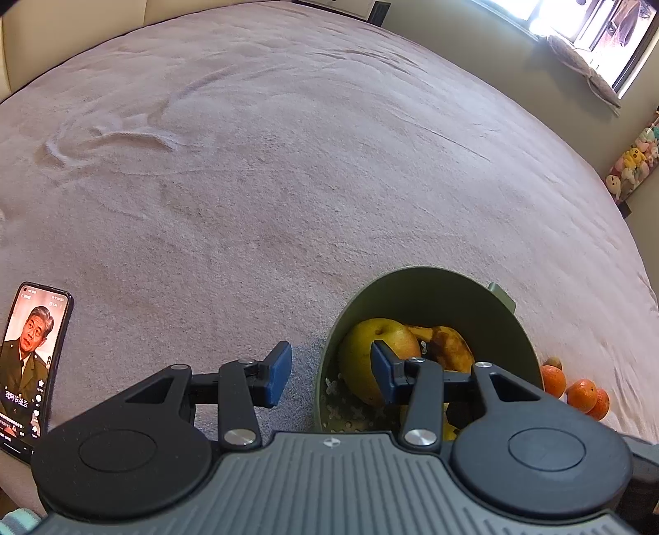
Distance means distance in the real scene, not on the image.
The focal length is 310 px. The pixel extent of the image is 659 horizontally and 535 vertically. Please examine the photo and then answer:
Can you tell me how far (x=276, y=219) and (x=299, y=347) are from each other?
135mm

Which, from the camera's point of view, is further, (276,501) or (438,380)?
(438,380)

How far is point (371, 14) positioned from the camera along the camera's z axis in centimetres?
130.4

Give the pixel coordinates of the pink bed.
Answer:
(288, 165)

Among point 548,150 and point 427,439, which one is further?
point 548,150

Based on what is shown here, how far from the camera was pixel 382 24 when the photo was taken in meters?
1.58

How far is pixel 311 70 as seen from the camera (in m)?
0.56

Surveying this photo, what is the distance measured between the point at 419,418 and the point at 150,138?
41.8cm

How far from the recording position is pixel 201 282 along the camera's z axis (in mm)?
248

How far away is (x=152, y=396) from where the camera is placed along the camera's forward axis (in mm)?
77

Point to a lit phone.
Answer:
[29, 362]

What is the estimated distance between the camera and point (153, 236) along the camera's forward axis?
0.26 meters

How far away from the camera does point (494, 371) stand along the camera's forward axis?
89mm

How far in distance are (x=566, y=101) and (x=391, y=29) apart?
1360 mm

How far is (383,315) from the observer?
24.0 centimetres

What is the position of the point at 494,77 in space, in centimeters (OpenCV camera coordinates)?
(113.6, -137.0, 158.7)

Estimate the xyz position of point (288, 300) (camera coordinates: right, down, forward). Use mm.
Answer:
(-37, 22, 265)

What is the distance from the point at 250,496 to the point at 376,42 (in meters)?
1.26

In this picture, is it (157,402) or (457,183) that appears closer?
(157,402)
